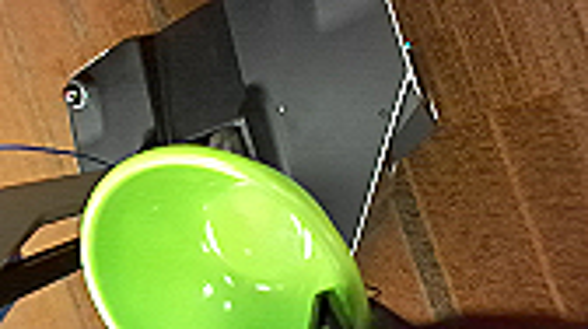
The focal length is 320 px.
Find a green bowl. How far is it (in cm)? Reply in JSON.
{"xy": [211, 239], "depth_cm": 16.6}
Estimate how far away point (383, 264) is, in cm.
74.1
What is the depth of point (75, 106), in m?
0.620
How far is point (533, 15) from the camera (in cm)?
57.8
